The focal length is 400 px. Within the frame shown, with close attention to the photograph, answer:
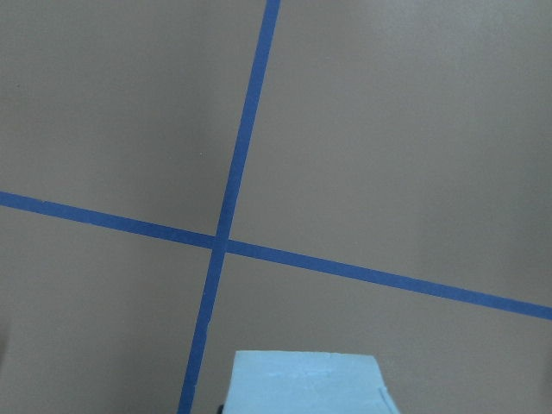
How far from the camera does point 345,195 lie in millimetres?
307

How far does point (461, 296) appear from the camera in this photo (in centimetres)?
31.9

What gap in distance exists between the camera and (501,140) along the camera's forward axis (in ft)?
1.03

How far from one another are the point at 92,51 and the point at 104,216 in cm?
12.0

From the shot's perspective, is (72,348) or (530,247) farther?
(530,247)

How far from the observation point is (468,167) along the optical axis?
31.3cm

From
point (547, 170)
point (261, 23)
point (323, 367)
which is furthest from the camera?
point (547, 170)

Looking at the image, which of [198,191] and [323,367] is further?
[198,191]

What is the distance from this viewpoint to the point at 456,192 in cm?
31.3

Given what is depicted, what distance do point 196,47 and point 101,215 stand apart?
142 millimetres

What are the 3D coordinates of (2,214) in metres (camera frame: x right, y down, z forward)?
(-0.200, 0.004, 0.291)

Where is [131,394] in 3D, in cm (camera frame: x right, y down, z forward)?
(-11.0, 14.2, 30.4)

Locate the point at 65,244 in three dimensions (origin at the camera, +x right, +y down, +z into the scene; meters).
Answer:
(-0.156, 0.026, 0.295)

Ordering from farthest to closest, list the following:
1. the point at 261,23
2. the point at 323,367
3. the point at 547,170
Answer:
1. the point at 547,170
2. the point at 261,23
3. the point at 323,367

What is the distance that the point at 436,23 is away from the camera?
0.30m

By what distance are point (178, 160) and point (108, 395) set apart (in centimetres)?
18.6

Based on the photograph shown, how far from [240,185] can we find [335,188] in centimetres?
7.2

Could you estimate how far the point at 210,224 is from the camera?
0.989ft

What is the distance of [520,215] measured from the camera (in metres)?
0.32

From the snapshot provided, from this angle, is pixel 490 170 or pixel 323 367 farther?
pixel 490 170

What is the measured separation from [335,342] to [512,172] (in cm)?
19.4

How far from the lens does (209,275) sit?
0.996 feet

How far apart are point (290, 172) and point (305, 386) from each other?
0.614ft
